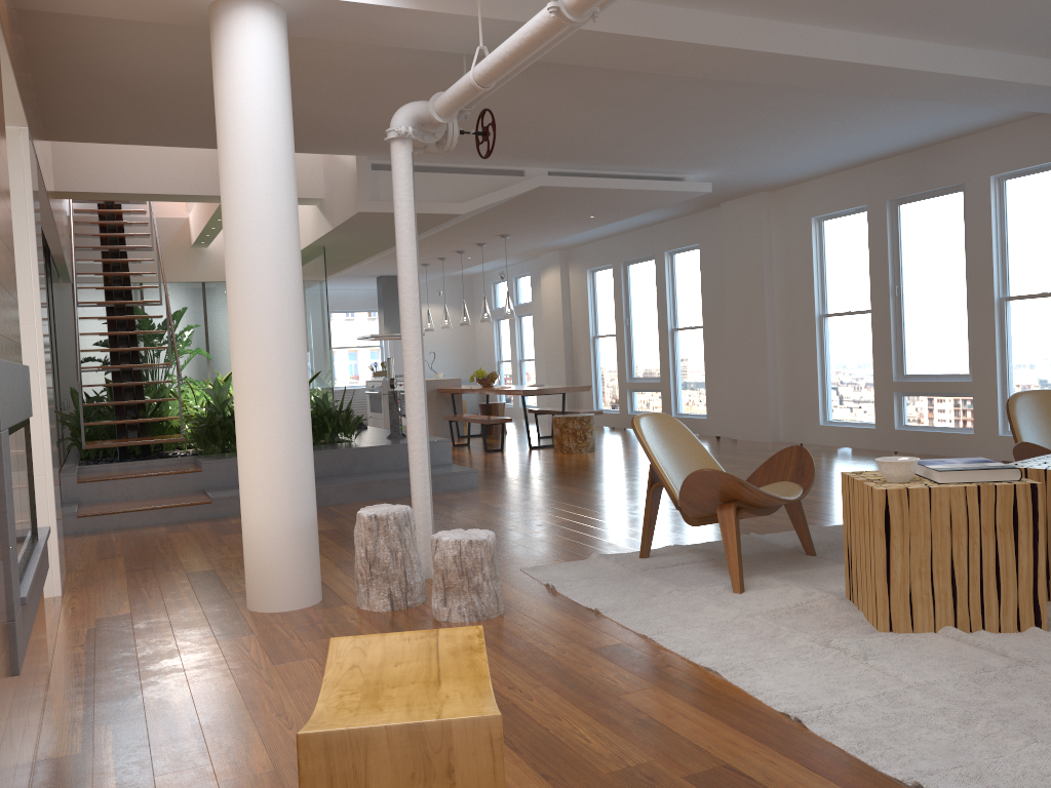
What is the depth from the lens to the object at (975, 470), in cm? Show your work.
Edge pixels: (915, 471), (1018, 468)
Physical span across the view ≈ 37.9 cm
Span in the image = √((1018 - 915)² + (471 - 468)²) = 103 px
Focal length ≈ 910 px
Distance = focal length × physical span / span in the image = 910 × 37.9 / 103 = 334.8 cm
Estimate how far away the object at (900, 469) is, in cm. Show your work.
Edge pixels: (875, 460), (918, 461)
Physical span across the view ≈ 15.6 cm
Span in the image = √((918 - 875)² + (461 - 460)²) = 43 px
Distance = focal length × physical span / span in the image = 910 × 15.6 / 43 = 330.1 cm
